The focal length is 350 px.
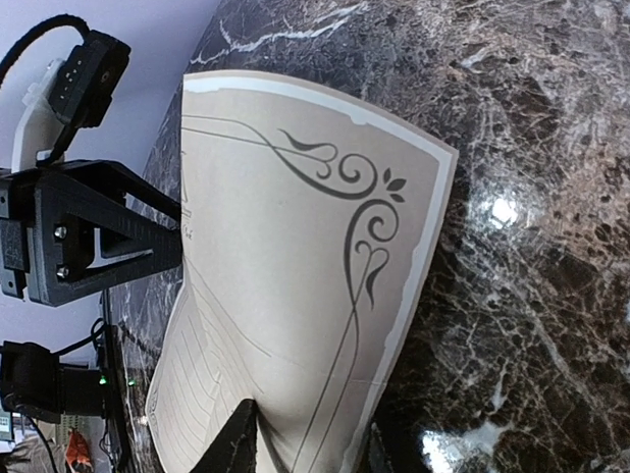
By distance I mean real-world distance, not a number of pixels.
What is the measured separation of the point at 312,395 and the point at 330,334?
0.02 meters

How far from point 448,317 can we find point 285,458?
6.6 cm

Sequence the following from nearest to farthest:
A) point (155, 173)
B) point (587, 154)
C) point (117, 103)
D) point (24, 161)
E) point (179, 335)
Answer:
1. point (587, 154)
2. point (24, 161)
3. point (179, 335)
4. point (155, 173)
5. point (117, 103)

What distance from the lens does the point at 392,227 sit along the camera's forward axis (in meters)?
0.09

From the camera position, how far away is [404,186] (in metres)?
0.09

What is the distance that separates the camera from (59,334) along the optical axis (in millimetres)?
527

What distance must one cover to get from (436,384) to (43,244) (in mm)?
174

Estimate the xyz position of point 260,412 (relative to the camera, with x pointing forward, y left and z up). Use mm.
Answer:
(97, 16, -54)

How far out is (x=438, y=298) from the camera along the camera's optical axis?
8.9cm

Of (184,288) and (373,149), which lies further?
(184,288)

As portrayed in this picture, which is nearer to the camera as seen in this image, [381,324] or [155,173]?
[381,324]

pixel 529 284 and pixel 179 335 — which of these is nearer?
pixel 529 284

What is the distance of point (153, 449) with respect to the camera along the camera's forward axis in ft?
0.77

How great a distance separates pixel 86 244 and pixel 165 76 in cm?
30.0

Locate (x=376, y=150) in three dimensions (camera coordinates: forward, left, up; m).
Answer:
(0.088, -0.016, 0.022)

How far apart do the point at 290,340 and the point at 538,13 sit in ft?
0.39

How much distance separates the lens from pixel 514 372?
69mm

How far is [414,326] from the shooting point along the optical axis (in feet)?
0.30

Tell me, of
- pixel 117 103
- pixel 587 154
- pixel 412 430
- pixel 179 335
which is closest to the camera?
pixel 587 154

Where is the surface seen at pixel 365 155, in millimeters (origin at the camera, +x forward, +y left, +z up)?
(88, -13, 21)

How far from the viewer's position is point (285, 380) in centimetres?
9.2

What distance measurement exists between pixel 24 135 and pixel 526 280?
22.3 cm

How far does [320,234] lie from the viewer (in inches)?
3.50
